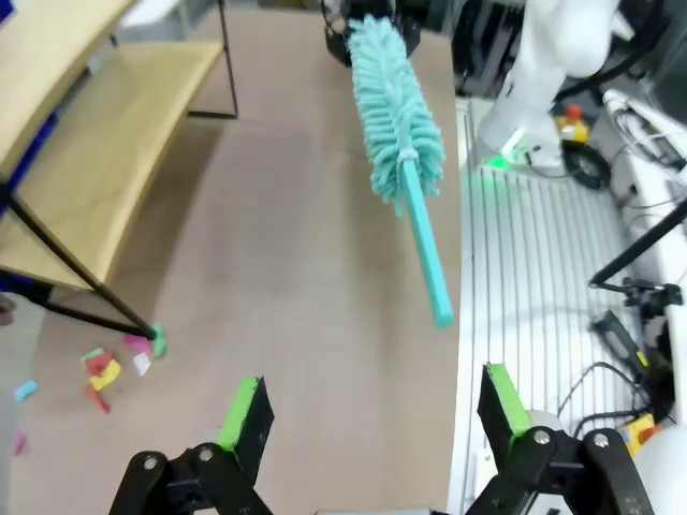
Please compute the straight-line distance between pixel x=594, y=221 and pixel x=353, y=334.
Options: 706 mm | 1522 mm
706 mm
Please compute the straight-line distance between pixel x=470, y=258 and pixel x=500, y=74.
Options: 4627 mm | 1834 mm | 2913 mm
1834 mm
Please compute the straight-line distance between pixel x=472, y=266 and pixel x=407, y=258.
Options: 396 mm | 239 mm
239 mm
In this picture, how far from the camera is pixel x=472, y=266?
Options: 6166 mm | 1486 mm | 3027 mm | 730 mm
730 mm
How much further from the camera does pixel x=500, y=74 appear to be than pixel x=594, y=221?
Options: 1201 mm | 788 mm
1201 mm
